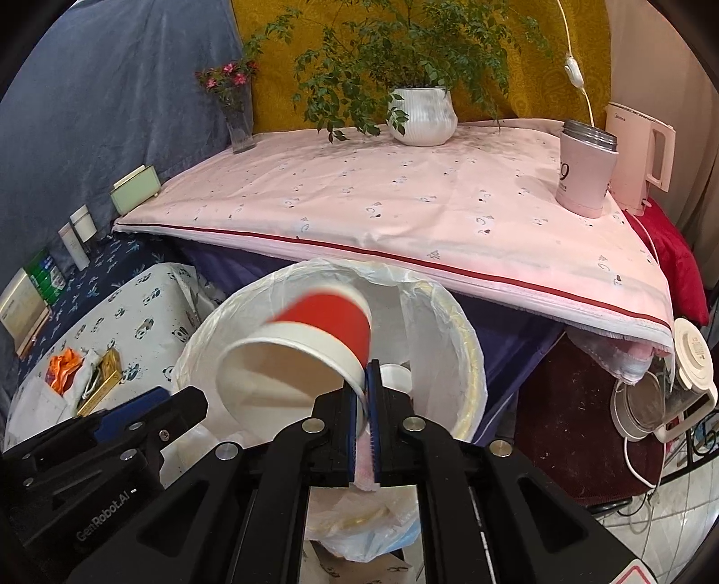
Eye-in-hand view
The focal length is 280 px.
Range to the pink mug near (x=584, y=171)? A rough figure will do. 0.24 metres
Which sits closer to the camera, the pink-covered table near (x=405, y=211) or the point at (x=431, y=342), in this frame? the point at (x=431, y=342)
Tell which is farther away: the potted plant near (x=423, y=115) or the bin near (x=468, y=360). the potted plant
Less than 0.7 metres between the lens and the point at (x=208, y=312)? (yes/no) yes
Checking: how far is the point at (x=294, y=142) from my camera right now? A rough figure will do. 0.77 metres
Out of the point at (x=586, y=283) and the point at (x=390, y=88), which one is the farther away? the point at (x=390, y=88)
The point at (x=561, y=351) and the point at (x=227, y=116): which is further from the camera? the point at (x=227, y=116)
need distance the bin near (x=468, y=360) to the pink mug near (x=584, y=171)
A rough figure will do. 0.30 metres
